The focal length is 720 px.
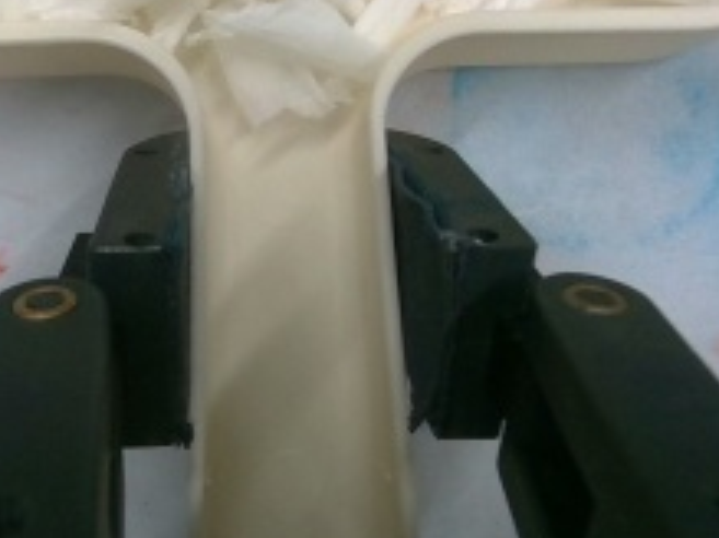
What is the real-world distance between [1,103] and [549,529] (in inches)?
3.82

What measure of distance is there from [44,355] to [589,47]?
83 mm

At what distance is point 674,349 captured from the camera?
71 millimetres

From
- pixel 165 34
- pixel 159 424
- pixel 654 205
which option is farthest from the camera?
pixel 654 205

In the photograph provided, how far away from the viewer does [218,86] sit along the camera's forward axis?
0.101 metres

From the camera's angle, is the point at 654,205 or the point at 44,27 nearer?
the point at 44,27

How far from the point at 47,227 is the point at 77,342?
49 mm

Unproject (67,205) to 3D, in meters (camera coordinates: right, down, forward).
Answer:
(-0.046, -0.010, 0.106)

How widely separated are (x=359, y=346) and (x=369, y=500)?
21mm

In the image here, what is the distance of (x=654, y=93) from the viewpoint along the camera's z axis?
12.0 centimetres

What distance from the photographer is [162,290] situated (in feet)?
0.238

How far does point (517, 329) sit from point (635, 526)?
0.025 metres

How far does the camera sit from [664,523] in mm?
54

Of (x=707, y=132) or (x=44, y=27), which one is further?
(x=707, y=132)

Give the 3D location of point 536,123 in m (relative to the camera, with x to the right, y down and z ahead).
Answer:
(0.027, -0.023, 0.117)

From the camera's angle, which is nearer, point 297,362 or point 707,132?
point 297,362

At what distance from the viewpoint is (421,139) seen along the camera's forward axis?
0.327ft

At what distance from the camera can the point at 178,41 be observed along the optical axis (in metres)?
0.099

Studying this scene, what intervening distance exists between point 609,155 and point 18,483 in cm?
10.0

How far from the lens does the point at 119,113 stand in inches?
4.11

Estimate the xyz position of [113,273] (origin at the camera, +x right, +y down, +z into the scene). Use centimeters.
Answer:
(-2.5, 0.1, 7.1)

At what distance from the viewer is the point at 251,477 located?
0.310 ft

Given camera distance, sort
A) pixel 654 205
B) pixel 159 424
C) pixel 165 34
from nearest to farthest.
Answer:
pixel 159 424, pixel 165 34, pixel 654 205
